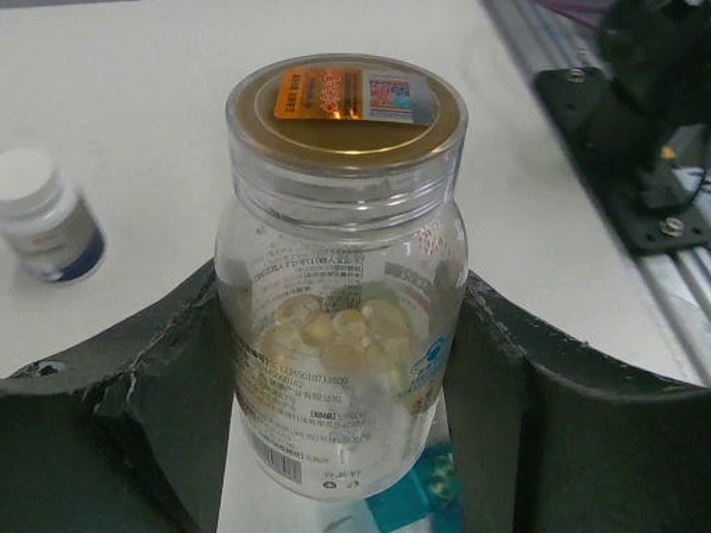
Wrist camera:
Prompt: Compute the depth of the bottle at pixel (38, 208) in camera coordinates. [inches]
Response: 12.0 inches

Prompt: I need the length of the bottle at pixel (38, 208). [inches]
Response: 3.6 inches

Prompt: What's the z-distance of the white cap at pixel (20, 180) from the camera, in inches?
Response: 11.8 inches

